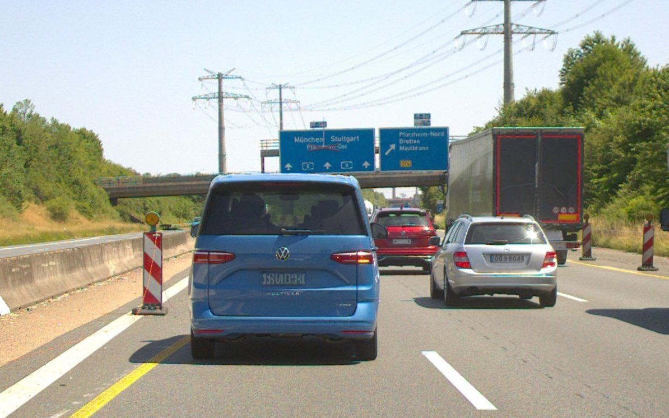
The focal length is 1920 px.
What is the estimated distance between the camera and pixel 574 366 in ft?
61.2

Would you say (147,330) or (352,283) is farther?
(147,330)

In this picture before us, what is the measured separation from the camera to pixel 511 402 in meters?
15.1

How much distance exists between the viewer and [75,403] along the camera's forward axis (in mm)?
14790

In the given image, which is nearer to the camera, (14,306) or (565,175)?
(14,306)

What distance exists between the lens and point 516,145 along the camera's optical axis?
5293cm

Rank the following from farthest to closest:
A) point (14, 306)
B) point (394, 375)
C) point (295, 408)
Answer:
point (14, 306)
point (394, 375)
point (295, 408)

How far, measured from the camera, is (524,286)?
29425mm

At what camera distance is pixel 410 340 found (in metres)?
22.0

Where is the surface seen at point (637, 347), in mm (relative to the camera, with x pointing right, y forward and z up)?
(3317, 20997, -1501)

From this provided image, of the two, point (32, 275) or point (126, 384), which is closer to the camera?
point (126, 384)

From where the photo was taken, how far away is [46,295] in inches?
1214

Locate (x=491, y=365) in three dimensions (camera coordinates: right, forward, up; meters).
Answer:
(1.52, 18.65, -1.51)

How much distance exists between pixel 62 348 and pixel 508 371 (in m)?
5.20

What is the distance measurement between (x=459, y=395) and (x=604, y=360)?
4.14 m

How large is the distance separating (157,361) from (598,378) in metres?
4.47

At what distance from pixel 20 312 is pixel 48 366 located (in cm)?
978

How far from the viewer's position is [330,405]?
14.9 metres

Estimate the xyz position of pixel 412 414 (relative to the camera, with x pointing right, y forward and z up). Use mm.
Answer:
(579, 14269, -1518)

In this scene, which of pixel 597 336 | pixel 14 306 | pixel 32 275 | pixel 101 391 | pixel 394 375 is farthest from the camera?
pixel 32 275

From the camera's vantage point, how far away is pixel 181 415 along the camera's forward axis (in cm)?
1406

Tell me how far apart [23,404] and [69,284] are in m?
19.5

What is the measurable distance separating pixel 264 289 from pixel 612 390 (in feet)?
12.7
